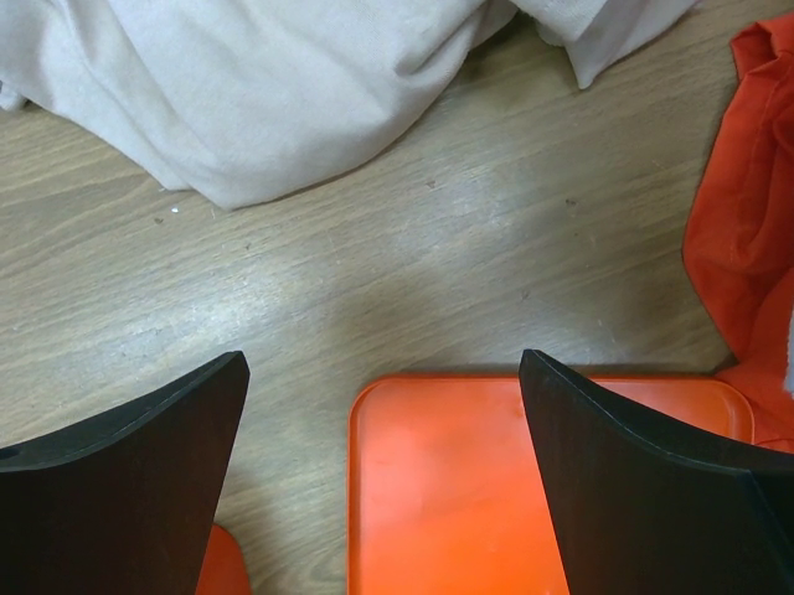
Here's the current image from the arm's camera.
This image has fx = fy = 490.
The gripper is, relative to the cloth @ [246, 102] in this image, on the right.
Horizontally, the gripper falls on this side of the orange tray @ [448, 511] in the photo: left
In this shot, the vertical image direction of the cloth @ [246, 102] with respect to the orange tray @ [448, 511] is up.
